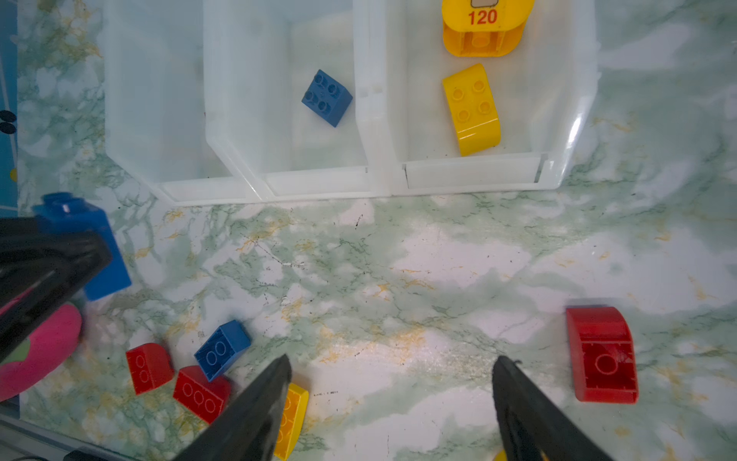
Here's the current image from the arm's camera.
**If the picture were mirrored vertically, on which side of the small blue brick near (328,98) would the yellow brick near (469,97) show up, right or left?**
right

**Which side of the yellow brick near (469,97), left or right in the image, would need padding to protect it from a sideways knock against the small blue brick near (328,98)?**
left

